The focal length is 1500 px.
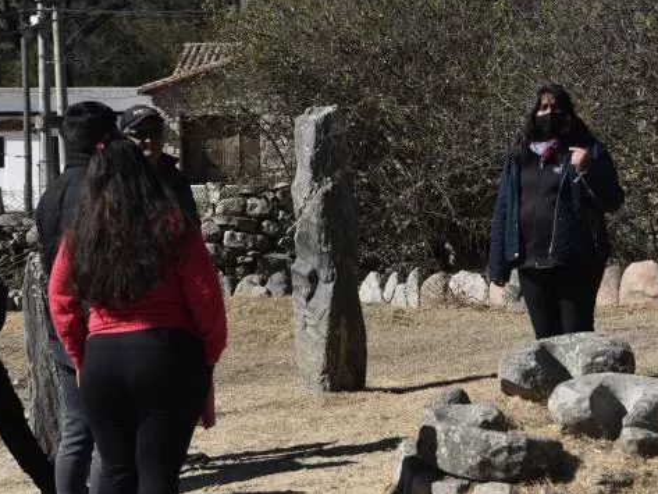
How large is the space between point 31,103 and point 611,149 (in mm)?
28745

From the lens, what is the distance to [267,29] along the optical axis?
2012 cm

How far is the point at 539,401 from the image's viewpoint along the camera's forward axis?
26.0 ft

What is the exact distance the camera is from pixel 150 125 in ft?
20.2

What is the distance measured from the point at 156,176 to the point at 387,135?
13.6m

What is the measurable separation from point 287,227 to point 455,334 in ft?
23.9

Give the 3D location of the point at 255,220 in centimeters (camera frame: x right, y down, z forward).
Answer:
(-100, -36, 2066)

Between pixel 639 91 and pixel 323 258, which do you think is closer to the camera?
pixel 323 258

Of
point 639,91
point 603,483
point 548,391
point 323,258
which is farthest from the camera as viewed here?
point 639,91

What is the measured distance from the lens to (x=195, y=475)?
336 inches

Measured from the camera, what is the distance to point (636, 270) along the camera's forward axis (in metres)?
14.8

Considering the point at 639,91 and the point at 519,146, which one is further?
the point at 639,91

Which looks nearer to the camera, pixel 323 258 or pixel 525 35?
pixel 323 258

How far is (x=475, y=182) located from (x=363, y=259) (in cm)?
222

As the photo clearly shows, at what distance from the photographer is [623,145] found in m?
15.3

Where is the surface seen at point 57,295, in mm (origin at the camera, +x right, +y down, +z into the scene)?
(-987, 178, 5591)

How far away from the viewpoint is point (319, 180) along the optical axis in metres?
10.5

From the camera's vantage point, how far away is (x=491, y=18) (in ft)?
59.8

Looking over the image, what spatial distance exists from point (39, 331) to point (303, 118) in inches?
136

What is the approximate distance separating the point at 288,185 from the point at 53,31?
15459 mm

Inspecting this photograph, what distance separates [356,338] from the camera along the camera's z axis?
10427mm

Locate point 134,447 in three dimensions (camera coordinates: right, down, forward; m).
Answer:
(-0.70, 0.72, 5.50)

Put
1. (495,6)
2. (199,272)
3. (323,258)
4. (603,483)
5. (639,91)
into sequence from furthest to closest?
1. (495,6)
2. (639,91)
3. (323,258)
4. (603,483)
5. (199,272)
